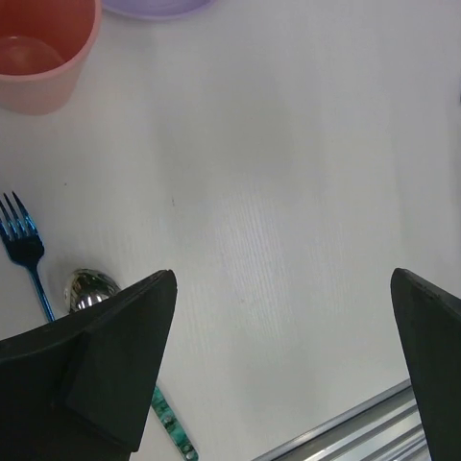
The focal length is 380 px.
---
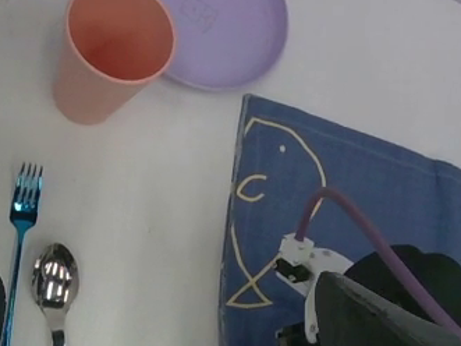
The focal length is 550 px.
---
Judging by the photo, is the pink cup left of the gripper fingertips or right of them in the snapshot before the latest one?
Left
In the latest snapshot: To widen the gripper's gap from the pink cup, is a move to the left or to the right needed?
Right
